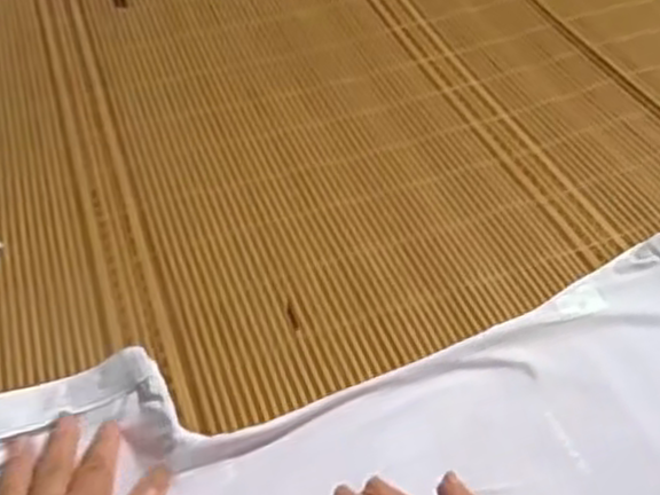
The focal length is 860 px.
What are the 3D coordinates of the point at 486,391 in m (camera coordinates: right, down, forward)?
(0.107, 0.099, 0.581)

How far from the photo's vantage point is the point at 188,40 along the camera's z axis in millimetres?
999

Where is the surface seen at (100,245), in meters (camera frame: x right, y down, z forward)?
(-0.180, -0.002, 0.745)

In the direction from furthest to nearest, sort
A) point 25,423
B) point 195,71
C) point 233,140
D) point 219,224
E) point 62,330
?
point 195,71
point 233,140
point 219,224
point 62,330
point 25,423

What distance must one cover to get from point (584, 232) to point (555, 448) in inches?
9.02

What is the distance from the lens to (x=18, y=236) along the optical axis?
76.6cm

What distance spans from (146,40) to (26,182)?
0.255m

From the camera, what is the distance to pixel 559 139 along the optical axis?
31.88 inches

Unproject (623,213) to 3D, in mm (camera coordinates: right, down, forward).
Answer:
(254, -29, 710)

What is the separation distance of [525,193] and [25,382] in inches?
16.42

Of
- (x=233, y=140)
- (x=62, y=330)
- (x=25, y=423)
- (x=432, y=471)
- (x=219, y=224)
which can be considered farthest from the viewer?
(x=233, y=140)

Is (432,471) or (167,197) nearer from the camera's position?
(432,471)

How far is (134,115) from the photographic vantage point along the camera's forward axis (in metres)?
0.898

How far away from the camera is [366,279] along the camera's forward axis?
67.9 cm

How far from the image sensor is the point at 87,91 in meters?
0.938

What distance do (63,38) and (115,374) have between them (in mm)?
528

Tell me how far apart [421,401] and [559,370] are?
0.324 feet

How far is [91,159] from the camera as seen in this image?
0.847 meters

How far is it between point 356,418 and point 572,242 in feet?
0.824

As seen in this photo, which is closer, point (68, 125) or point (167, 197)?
point (167, 197)

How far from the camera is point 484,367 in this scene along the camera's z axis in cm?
59.4

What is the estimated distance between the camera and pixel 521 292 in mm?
659

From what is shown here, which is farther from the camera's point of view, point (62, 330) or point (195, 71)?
point (195, 71)
